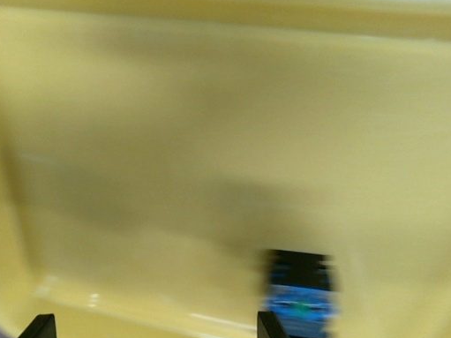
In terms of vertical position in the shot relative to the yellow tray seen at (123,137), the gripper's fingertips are further down.
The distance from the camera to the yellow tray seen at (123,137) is 18.8 cm.
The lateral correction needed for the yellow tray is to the left.
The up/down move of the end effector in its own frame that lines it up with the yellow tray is 8.7 cm up.
